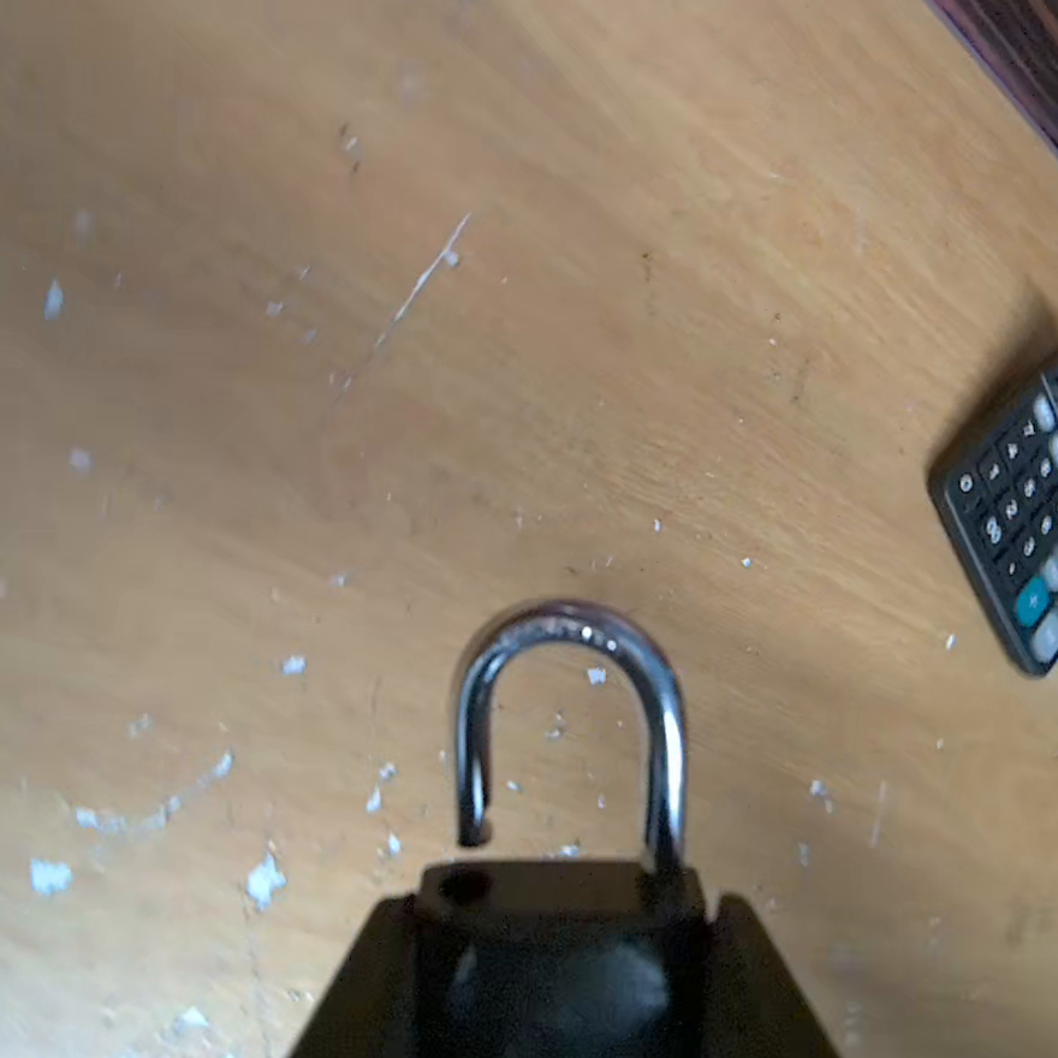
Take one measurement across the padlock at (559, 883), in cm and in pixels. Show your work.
Real span ~ 2.9 cm
Opposite edges: (421, 883), (699, 883)
Span in pixels = 699 - 421 = 278 px
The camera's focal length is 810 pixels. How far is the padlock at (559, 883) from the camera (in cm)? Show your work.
Depth = focal length * real span / span in pixels = 810 * 2.9 / 278 = 8.4 cm
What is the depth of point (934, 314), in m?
0.41
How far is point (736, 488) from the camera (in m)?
0.33
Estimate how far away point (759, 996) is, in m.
0.07
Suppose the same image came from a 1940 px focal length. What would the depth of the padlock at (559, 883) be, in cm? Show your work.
Depth = focal length * real span / span in pixels = 1940 * 2.9 / 278 = 20.2 cm
